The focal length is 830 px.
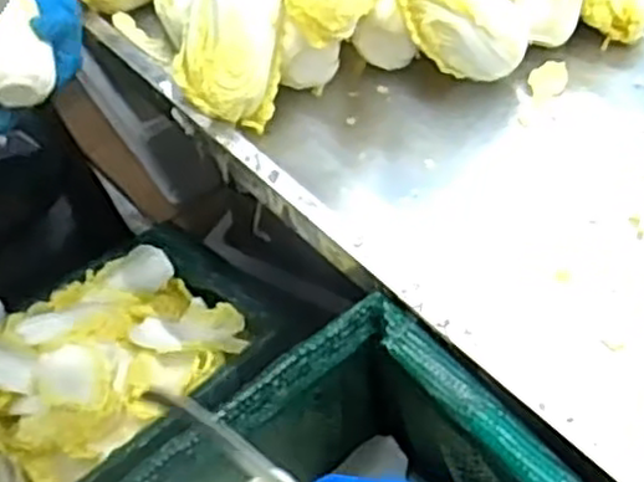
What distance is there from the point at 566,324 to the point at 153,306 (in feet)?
1.80

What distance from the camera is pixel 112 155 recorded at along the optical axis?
174.2 centimetres

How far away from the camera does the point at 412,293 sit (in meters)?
0.64

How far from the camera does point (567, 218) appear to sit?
71.1 centimetres

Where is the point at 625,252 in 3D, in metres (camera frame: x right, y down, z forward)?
(0.259, 0.010, 0.677)

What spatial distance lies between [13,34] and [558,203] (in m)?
0.47

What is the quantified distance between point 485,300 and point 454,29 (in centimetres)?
26.8

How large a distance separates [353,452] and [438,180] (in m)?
0.26

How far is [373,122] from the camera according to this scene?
2.675ft

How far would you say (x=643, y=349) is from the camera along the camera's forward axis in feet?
2.02

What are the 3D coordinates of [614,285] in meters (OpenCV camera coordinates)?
(0.244, 0.037, 0.663)

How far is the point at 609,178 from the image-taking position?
0.73m

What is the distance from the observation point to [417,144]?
0.79 metres

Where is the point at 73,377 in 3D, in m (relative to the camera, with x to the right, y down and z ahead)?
(-0.248, 0.142, 0.908)

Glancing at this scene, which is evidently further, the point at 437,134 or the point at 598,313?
the point at 437,134

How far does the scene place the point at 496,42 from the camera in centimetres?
79.2

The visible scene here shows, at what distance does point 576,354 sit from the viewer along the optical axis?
608 millimetres

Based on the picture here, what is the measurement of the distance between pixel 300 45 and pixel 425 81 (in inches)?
5.19

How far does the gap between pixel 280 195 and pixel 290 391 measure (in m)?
0.18
